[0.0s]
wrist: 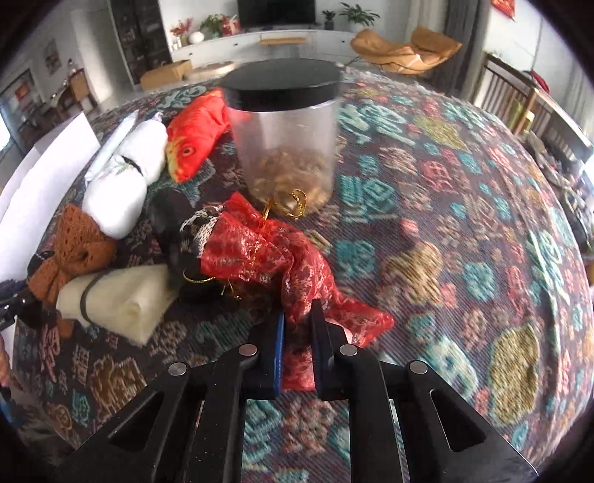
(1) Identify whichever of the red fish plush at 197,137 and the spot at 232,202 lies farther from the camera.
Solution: the red fish plush at 197,137
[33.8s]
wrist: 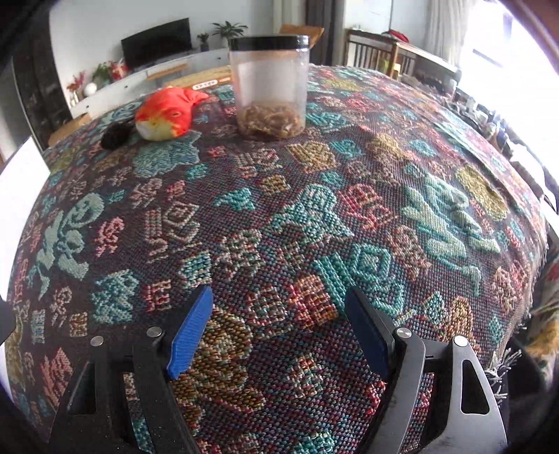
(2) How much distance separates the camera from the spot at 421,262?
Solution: approx. 0.134 metres
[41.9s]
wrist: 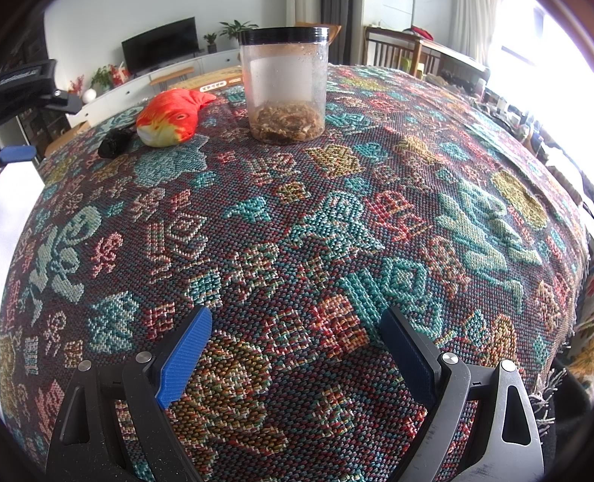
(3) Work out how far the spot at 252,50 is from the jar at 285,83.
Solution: approx. 0.044 metres
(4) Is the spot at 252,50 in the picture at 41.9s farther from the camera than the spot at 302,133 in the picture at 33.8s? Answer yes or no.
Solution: no
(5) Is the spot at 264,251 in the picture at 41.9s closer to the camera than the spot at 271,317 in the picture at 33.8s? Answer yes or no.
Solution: no
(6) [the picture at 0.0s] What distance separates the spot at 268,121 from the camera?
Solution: approx. 0.128 metres
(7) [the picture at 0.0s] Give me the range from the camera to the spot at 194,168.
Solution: approx. 0.216 metres
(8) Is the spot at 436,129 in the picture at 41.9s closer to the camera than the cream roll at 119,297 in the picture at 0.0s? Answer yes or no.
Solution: no
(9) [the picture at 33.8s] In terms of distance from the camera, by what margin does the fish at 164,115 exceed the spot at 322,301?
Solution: approx. 0.086 metres
